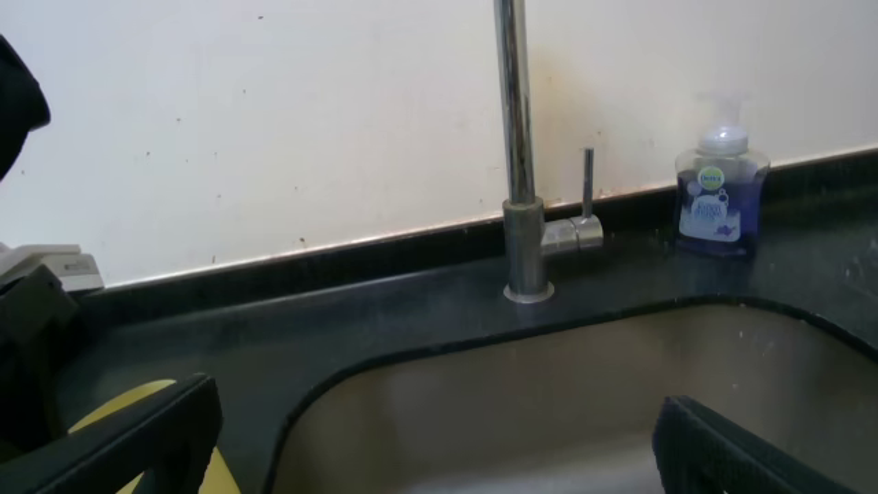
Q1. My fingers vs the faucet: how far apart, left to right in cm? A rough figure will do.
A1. Right 9 cm

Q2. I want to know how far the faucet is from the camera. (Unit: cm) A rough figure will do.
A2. Around 43 cm

